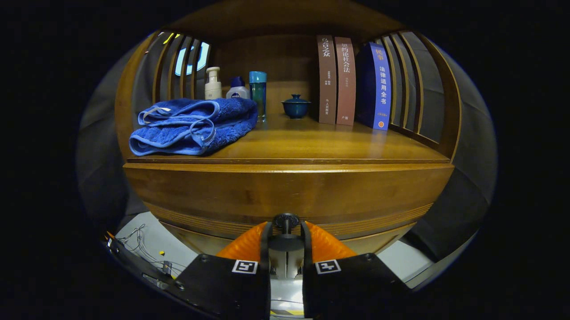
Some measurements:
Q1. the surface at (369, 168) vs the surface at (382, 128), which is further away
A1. Between the surface at (369, 168) and the surface at (382, 128), the greater distance from the camera belongs to the surface at (382, 128).

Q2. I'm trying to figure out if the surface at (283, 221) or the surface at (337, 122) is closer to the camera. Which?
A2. Of the surface at (283, 221) and the surface at (337, 122), the lower depth value goes to the surface at (283, 221).

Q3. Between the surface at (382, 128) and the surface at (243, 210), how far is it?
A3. The distance of the surface at (243, 210) from the surface at (382, 128) is about 12.5 in.

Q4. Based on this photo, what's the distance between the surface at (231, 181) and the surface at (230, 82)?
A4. Going straight from the surface at (231, 181) to the surface at (230, 82) covers 17.0 in.

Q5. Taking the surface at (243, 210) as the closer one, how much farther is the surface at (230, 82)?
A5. From the camera, the surface at (230, 82) is more distant than the surface at (243, 210) by 9.3 in.

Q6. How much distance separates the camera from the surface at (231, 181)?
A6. From the look of it, the surface at (231, 181) is 4.5 in from the camera.

